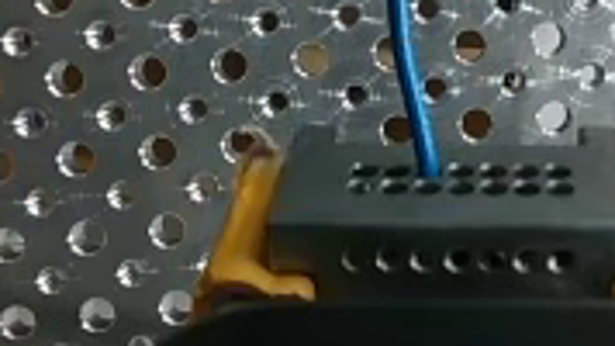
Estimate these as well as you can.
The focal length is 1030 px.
is the spot at (378, 119) nearer to camera compared to the black perforated connector seen at (450, 226) -> No.
Tell me the distance from the viewpoint to the spot at (488, 50). Use inches. -> 10.0 inches, roughly.
hey which is further back, the spot at (333, 323) or the spot at (25, 254) -> The spot at (25, 254).
What is the depth value of the spot at (91, 316), in inches? -> I'd estimate 10.9 inches.
